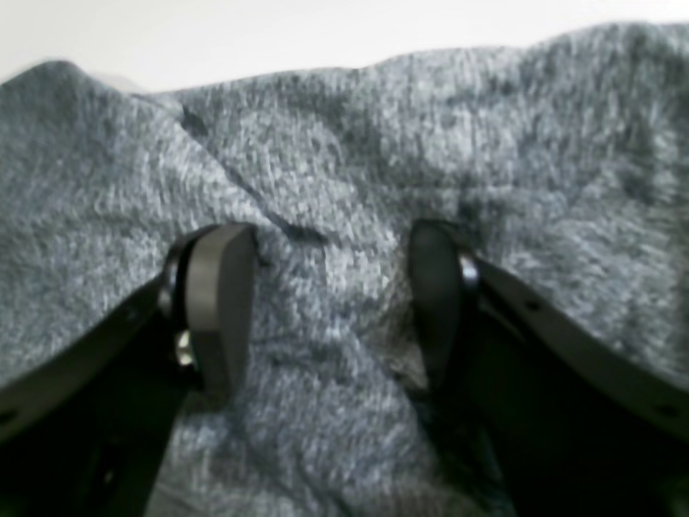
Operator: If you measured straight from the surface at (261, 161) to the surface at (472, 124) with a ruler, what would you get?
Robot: About 0.059 m
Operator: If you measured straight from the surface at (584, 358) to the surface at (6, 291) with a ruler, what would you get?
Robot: About 0.157 m
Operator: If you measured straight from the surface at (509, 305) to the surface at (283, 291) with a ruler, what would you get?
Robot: About 0.057 m
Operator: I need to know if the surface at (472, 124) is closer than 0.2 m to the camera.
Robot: Yes
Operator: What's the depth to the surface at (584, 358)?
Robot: About 0.064 m
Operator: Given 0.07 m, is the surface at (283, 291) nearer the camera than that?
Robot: No
